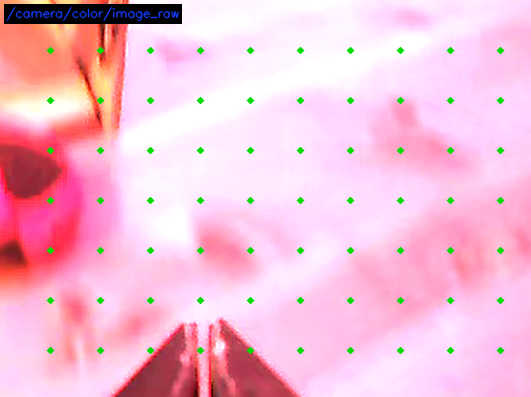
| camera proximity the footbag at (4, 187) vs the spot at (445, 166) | the footbag at (4, 187) |
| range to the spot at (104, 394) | 27 centimetres |
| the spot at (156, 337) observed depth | 29 centimetres |
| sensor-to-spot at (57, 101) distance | 38 centimetres |
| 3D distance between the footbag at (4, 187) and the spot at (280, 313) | 12 centimetres |
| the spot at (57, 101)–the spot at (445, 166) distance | 20 centimetres |
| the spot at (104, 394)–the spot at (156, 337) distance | 3 centimetres |
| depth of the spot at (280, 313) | 31 centimetres |
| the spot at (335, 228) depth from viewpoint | 36 centimetres |
